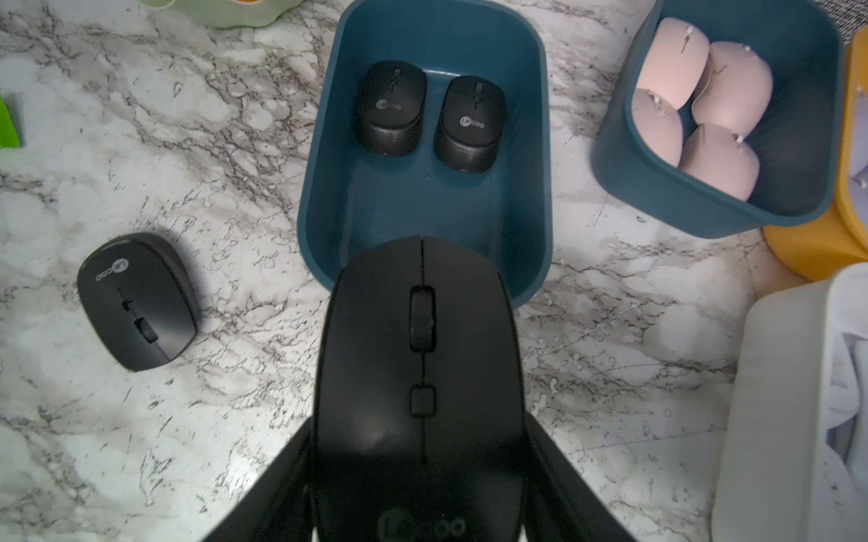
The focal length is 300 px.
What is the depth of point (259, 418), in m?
0.221
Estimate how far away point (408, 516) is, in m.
0.066
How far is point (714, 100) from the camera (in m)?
0.295
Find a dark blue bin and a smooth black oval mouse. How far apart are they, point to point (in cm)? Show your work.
Dark blue bin: at (372, 200), depth ~ 27.0 cm
Smooth black oval mouse: at (474, 102), depth ~ 26.6 cm
Offset in the image plane ~ 12.0 cm
Depth offset = 27.0 - 26.6 = 0.4 cm
Distance = sqrt(offset in the image plane**2 + depth offset**2) = sqrt(12.0**2 + 0.4**2) = 12.0 cm
